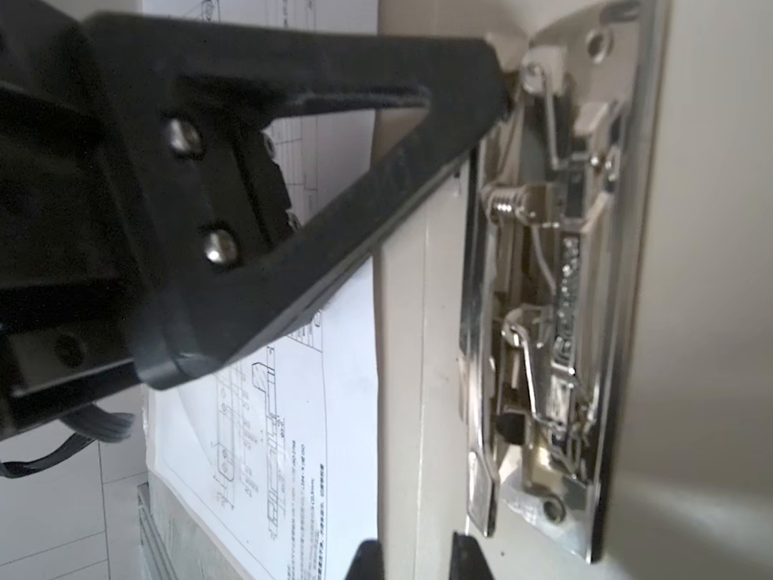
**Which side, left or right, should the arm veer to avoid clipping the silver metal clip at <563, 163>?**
Left.

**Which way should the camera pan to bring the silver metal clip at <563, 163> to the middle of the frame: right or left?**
Right.

